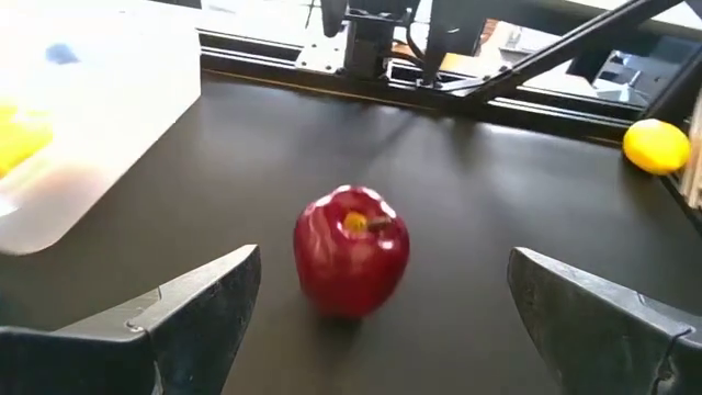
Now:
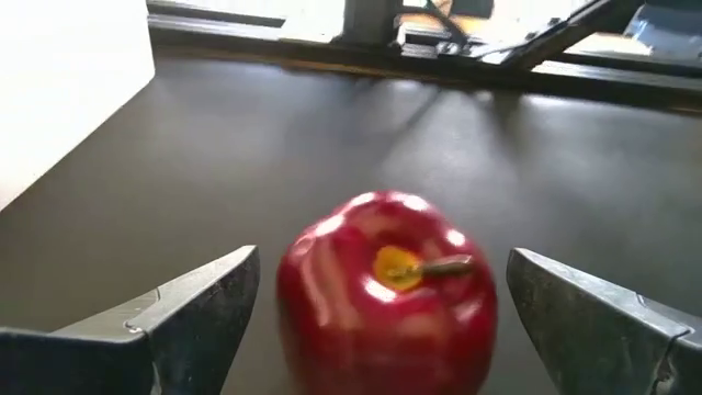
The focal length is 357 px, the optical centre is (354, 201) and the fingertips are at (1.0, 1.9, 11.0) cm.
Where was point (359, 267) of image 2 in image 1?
[337, 222]
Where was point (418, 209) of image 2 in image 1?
[375, 196]
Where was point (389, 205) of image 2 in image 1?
[359, 193]
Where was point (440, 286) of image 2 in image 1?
[375, 232]
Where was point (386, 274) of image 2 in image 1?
[350, 226]
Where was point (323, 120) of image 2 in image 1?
[324, 135]
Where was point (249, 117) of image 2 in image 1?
[272, 130]
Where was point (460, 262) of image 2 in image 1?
[386, 221]
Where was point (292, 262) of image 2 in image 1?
[303, 219]
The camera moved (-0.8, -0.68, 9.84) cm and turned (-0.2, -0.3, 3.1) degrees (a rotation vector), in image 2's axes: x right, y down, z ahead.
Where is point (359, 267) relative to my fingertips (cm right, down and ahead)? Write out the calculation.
Match in image 1: (337, 222)
Lens distortion: small
With the camera's turn undone = (337, 222) rotated by (0.2, 0.3, -3.1) degrees = (340, 222)
Parallax in y = 222 − 267 = -45 px
Pixels from centre = 222 − 201 = 21 px
Depth = (focal length × move down − pixels from centre × move ahead) ÷ parallax = (357 × (-0.68) − 21 × 9.84) ÷ (-45) = (-242.76 − 206.64) ÷ (-45) = -449.4 ÷ (-45) = 10.0 cm
Right of the camera = (x − centre x) × depth ÷ focal length = (359 − 354) × 10.0 ÷ 357 = 0.1 cm
Down from the camera = (y − centre y) × depth ÷ focal length = (267 − 201) × 10.0 ÷ 357 = 1.8 cm
From the fingertips = (right, down, depth) − fingertips = (0.1, 1.8, 10.0) − (1.0, 1.9, 11.0) = (-0.9, -0.1, -1.0) cm
Between the fingers? yes
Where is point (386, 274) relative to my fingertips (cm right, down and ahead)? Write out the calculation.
Match in image 1: (350, 226)
Lens distortion: small
With the camera's turn undone = (350, 226) rotated by (0.2, 0.3, -3.1) degrees = (353, 225)
Parallax in y = 225 − 274 = -49 px
Pixels from centre = 225 − 201 = 24 px
Depth = (focal length × move down − pixels from centre × move ahead) ÷ parallax = (357 × (-0.68) − 24 × 9.84) ÷ (-49) = (-242.76 − 236.16) ÷ (-49) = -478.92 ÷ (-49) = 9.8 cm
Right of the camera = (x − centre x) × depth ÷ focal length = (386 − 354) × 9.8 ÷ 357 = 0.9 cm
Down from the camera = (y − centre y) × depth ÷ focal length = (274 − 201) × 9.8 ÷ 357 = 2.0 cm
From the fingertips = (right, down, depth) − fingertips = (0.9, 2.0, 9.8) − (1.0, 1.9, 11.0) = (-0.1, 0.1, -1.2) cm
Between the fingers? yes
